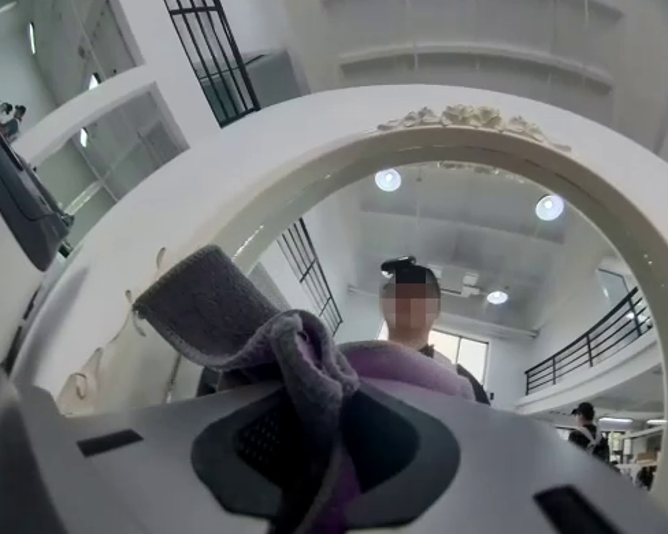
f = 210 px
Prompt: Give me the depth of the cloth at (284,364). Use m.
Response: Around 0.076 m.

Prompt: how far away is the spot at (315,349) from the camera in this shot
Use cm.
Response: Estimated at 8.4 cm.

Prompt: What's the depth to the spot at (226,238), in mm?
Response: That's 197 mm.

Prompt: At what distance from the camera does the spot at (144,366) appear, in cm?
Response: It's about 10.9 cm away.

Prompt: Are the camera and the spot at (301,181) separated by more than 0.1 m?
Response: yes

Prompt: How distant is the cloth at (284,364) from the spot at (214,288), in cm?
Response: Just about 6.1 cm.

